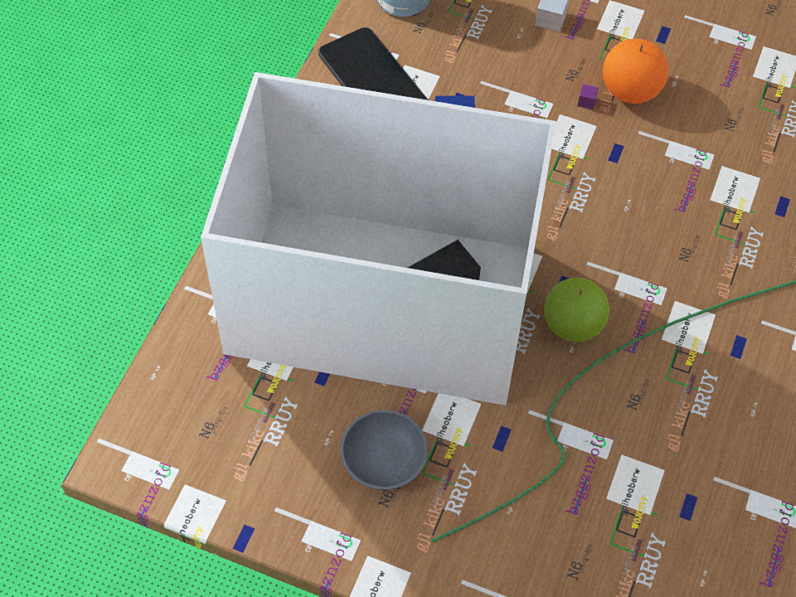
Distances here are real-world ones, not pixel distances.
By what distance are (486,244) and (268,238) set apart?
0.240 metres

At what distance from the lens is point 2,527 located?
2.065 m

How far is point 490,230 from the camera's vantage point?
1.497 m

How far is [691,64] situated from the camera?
65.23 inches

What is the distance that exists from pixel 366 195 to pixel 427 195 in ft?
0.225

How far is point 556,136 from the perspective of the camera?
1.597 m

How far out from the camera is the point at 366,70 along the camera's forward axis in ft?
5.359

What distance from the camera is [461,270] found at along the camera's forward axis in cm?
145.4

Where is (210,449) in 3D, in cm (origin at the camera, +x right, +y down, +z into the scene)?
(-18.9, 15.2, 138.3)

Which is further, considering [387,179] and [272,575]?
[387,179]

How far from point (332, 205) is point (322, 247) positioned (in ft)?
0.159

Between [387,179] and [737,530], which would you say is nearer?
[737,530]

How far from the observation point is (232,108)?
249.0 centimetres

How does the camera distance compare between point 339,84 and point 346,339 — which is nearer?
point 346,339

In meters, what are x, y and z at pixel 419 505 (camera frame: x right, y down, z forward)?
(0.021, 0.204, 1.355)

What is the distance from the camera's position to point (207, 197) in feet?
7.829

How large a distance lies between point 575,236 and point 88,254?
1075mm

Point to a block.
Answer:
[551, 14]
